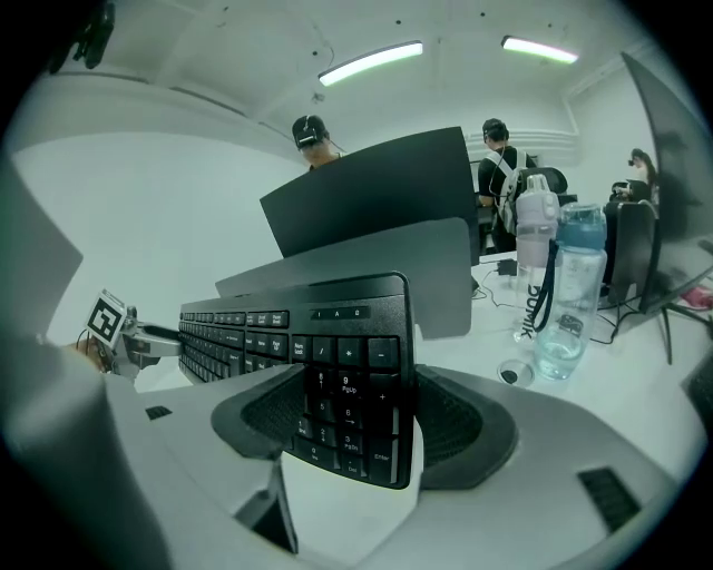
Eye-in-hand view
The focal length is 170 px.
The spot at pixel (248, 271) or the spot at pixel (462, 294): which one is nearer the camera?
[a] the spot at pixel (248, 271)
[b] the spot at pixel (462, 294)

[b] the spot at pixel (462, 294)

For this photo, is the spot at pixel (474, 157) or the spot at pixel (225, 166) closer to the camera?
[a] the spot at pixel (474, 157)
[b] the spot at pixel (225, 166)

[b] the spot at pixel (225, 166)

Give the depth of the spot at pixel (213, 205) relative to the camera.
[a] 54.9 cm
[b] 115.6 cm

[b] 115.6 cm

